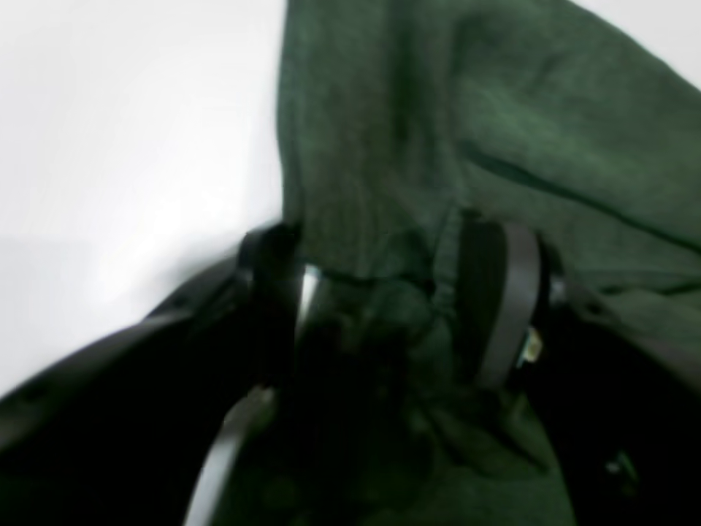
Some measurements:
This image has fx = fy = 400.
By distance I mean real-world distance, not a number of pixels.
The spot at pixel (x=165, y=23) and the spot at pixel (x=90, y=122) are three centimetres apart.
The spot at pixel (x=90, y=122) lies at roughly ten centimetres from the camera.
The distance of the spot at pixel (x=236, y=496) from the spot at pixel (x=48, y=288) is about seven centimetres.
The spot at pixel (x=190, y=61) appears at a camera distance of eleven centimetres.
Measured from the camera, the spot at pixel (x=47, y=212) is eleven centimetres away.
